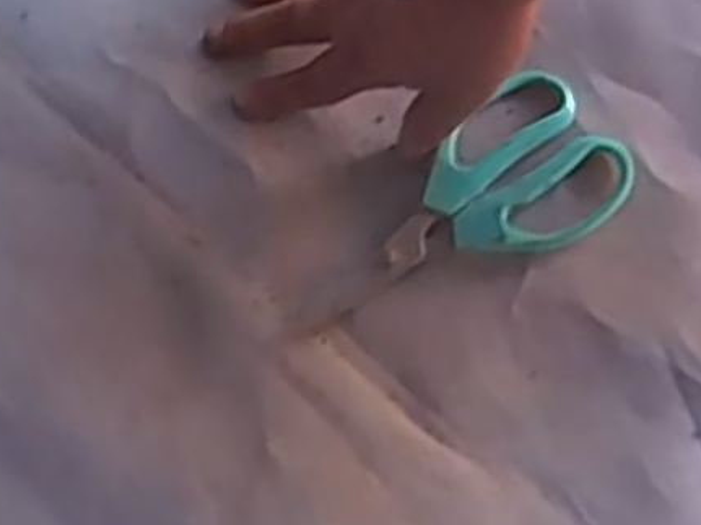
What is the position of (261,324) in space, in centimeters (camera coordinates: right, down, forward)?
(-4.3, 3.0, 54.2)

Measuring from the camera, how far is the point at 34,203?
0.563 m

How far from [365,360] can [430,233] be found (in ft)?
0.225

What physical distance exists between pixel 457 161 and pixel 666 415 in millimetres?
155

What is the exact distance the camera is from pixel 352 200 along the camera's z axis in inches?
22.16

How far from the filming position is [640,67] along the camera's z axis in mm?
587

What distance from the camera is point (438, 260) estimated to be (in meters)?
0.554

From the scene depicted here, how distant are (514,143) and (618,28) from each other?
8.6 cm

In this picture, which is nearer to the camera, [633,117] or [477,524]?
[477,524]

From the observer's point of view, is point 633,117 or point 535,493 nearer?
point 535,493

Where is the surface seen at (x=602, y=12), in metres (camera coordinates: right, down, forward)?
(0.129, -0.128, 0.591)

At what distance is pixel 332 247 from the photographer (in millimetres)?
554

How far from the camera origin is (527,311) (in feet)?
1.806

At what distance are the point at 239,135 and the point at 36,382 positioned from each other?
158 mm

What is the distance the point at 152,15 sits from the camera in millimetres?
588

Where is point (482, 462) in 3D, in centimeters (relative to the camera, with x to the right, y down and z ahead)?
(6.2, 9.4, 53.6)

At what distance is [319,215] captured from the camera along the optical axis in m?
0.560

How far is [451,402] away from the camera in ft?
1.780

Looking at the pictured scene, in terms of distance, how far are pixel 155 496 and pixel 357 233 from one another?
0.158 metres

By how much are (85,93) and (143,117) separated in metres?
0.034
